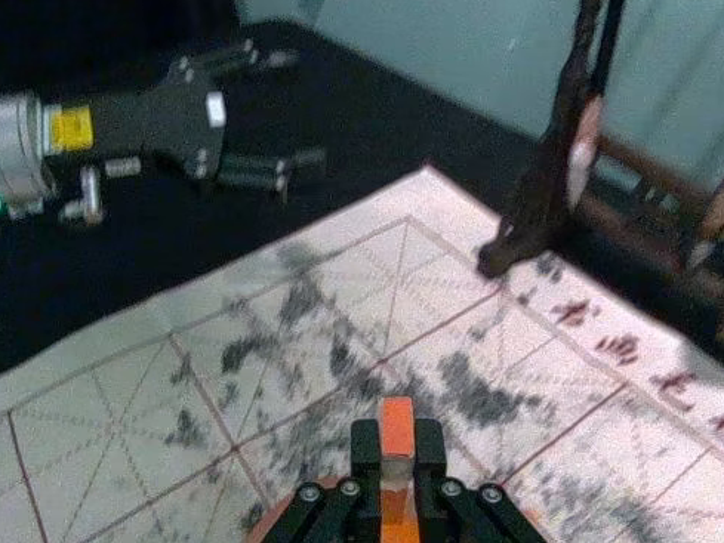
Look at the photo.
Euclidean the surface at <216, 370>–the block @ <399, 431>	22.1 centimetres
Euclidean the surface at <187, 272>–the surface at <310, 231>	9.5 centimetres
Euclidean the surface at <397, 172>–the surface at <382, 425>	35.9 centimetres
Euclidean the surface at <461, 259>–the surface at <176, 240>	21.4 centimetres
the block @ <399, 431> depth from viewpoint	15.8 centimetres
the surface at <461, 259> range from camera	41.2 centimetres
